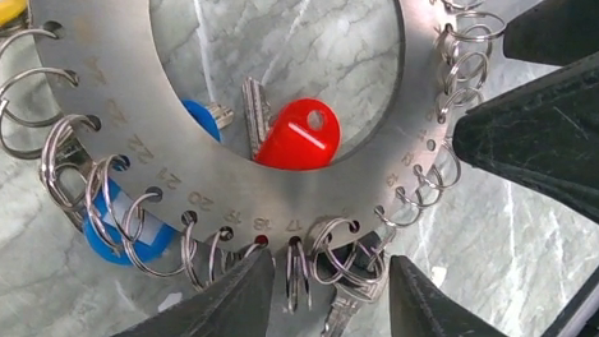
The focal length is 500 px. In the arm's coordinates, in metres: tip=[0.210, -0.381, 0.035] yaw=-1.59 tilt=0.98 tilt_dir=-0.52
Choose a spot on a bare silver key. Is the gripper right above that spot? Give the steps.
Bare silver key: at (337, 323)
Going straight down, the gripper lands at: (304, 257)
Error right in the image ≈ 0.019 m
Error up in the image ≈ -0.027 m
Image right, in the arm's axes = (cos(yaw), sin(yaw)) = (cos(-1.59), sin(-1.59)) = (-0.019, -1.000)
Image up, in the arm's axes = (-sin(yaw), cos(yaw)) = (1.000, -0.019)
Move = error right * image right + error up * image up = 0.019 * (-0.019, -1.000) + (-0.027) * (1.000, -0.019) = (-0.027, -0.018) m
Target = tip + move = (0.210, -0.381) + (-0.027, -0.018) = (0.183, -0.399) m
Length of the move = sqrt((-0.027)^2 + (-0.018)^2) = 0.032 m
Lined up (within 0.02 m)? 0.032 >= 0.02, so no
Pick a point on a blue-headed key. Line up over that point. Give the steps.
Blue-headed key: at (203, 119)
Going straight down, the gripper lands at: (304, 257)
Error right in the image ≈ -0.032 m
Error up in the image ≈ 0.041 m
Image right, in the arm's axes = (cos(yaw), sin(yaw)) = (cos(-1.59), sin(-1.59)) = (-0.019, -1.000)
Image up, in the arm's axes = (-sin(yaw), cos(yaw)) = (1.000, -0.019)
Move = error right * image right + error up * image up = -0.032 * (-0.019, -1.000) + 0.041 * (1.000, -0.019) = (0.042, 0.031) m
Target = tip + move = (0.210, -0.381) + (0.042, 0.031) = (0.252, -0.350) m
Length of the move = sqrt(0.042^2 + 0.031^2) = 0.052 m
Lined up before the move (within 0.02 m)? 0.052 >= 0.02, so no
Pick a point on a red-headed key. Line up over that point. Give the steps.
Red-headed key: at (299, 135)
Going straight down, the gripper lands at: (304, 257)
Error right in the image ≈ -0.004 m
Error up in the image ≈ 0.038 m
Image right, in the arm's axes = (cos(yaw), sin(yaw)) = (cos(-1.59), sin(-1.59)) = (-0.019, -1.000)
Image up, in the arm's axes = (-sin(yaw), cos(yaw)) = (1.000, -0.019)
Move = error right * image right + error up * image up = -0.004 * (-0.019, -1.000) + 0.038 * (1.000, -0.019) = (0.038, 0.003) m
Target = tip + move = (0.210, -0.381) + (0.038, 0.003) = (0.248, -0.378) m
Length of the move = sqrt(0.038^2 + 0.003^2) = 0.038 m
Lined up before the move (within 0.02 m)? 0.038 >= 0.02, so no
